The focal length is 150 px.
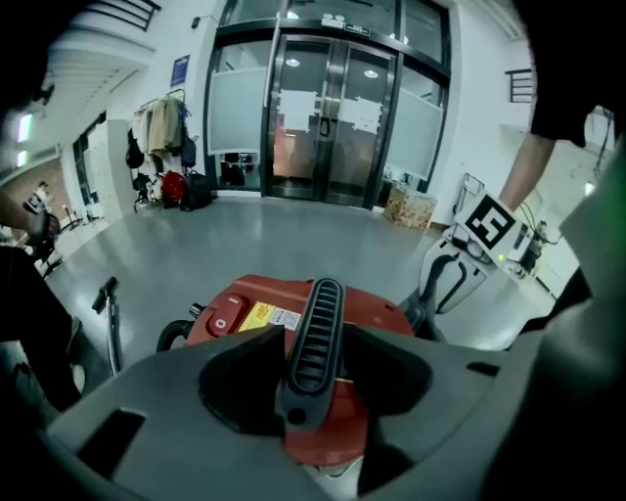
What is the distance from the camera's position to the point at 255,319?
0.149m

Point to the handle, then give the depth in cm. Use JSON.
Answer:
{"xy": [318, 311], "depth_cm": 12.4}

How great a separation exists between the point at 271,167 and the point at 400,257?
2017mm

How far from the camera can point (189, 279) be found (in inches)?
26.57

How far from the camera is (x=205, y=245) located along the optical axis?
96.0cm

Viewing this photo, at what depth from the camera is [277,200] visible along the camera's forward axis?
2.050 metres

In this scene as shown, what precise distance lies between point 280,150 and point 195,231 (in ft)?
5.038

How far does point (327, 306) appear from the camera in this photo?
0.426 ft

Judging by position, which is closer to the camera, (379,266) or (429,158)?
(379,266)

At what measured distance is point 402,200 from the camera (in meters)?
1.757

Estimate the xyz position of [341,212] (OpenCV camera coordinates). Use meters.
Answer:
(0.346, -0.517, 1.932)

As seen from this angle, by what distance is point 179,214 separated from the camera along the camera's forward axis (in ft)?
4.453

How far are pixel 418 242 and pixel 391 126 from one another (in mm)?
1642

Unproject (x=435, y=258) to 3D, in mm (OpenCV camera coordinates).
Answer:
(198, 13, 206)

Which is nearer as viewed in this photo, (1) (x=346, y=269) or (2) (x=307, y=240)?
(1) (x=346, y=269)

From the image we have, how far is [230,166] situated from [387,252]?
2410 millimetres

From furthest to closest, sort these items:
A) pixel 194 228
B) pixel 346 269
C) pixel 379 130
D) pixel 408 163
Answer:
pixel 408 163 → pixel 379 130 → pixel 194 228 → pixel 346 269

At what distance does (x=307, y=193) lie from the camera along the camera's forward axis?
2.158m
